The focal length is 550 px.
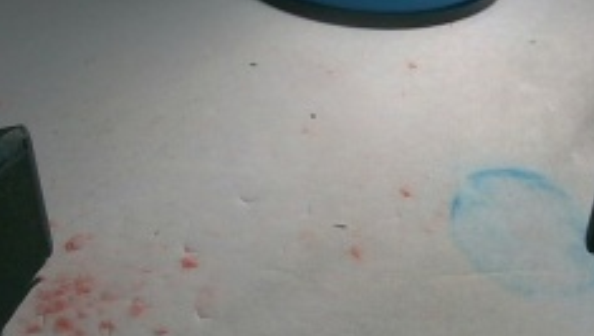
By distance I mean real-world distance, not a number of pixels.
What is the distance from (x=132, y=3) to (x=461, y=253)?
18.2 centimetres

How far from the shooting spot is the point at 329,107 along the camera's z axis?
0.20 metres

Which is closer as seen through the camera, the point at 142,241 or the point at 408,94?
the point at 142,241

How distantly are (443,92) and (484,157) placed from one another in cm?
3.7

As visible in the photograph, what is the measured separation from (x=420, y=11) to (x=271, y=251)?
0.14 m

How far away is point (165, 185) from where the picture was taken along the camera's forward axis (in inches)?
6.60

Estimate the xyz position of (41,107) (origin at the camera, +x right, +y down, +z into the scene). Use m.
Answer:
(-0.090, -0.021, 0.192)

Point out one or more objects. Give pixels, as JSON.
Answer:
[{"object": "faint blue ring", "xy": [519, 228]}]

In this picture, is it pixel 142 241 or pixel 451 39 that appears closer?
pixel 142 241

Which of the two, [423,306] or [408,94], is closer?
[423,306]

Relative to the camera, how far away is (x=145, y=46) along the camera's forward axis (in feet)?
0.74

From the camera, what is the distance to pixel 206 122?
19.1cm

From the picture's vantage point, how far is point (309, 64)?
0.725ft

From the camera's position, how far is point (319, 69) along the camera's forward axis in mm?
218

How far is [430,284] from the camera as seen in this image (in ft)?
0.48

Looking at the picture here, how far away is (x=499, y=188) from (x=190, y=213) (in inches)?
3.80

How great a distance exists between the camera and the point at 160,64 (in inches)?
8.49

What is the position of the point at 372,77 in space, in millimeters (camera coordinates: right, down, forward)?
(30, -36, 216)
